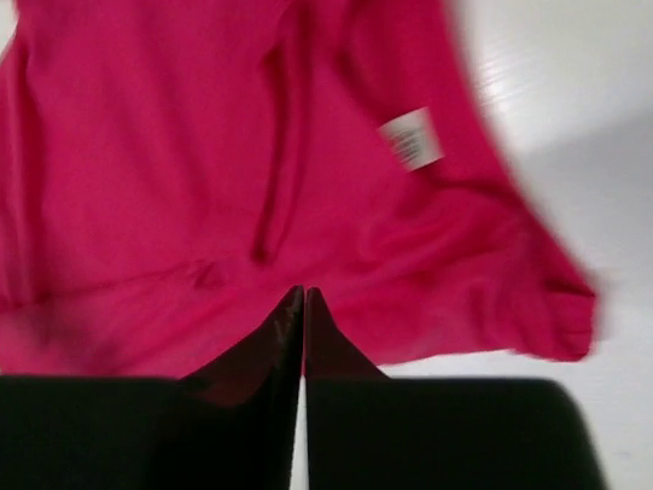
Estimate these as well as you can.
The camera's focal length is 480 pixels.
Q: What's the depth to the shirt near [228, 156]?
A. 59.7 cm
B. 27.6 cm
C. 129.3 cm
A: B
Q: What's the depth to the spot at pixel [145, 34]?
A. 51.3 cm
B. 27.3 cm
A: B
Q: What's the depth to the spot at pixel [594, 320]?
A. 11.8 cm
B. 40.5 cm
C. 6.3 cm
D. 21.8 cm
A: D
